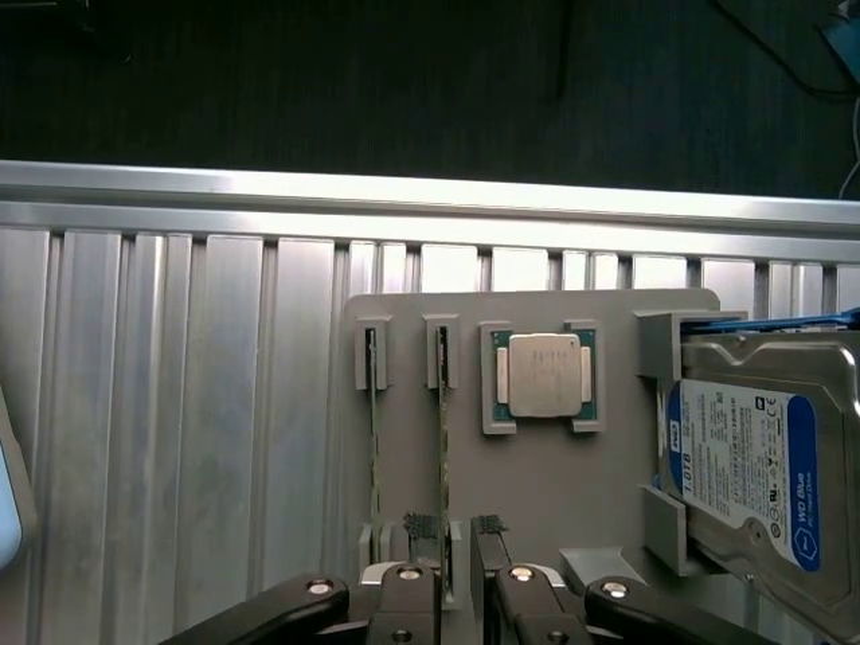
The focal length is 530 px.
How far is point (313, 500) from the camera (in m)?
0.292
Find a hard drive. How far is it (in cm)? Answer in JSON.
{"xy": [759, 460], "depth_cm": 19.8}
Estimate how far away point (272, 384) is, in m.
0.294
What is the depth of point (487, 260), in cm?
30.1
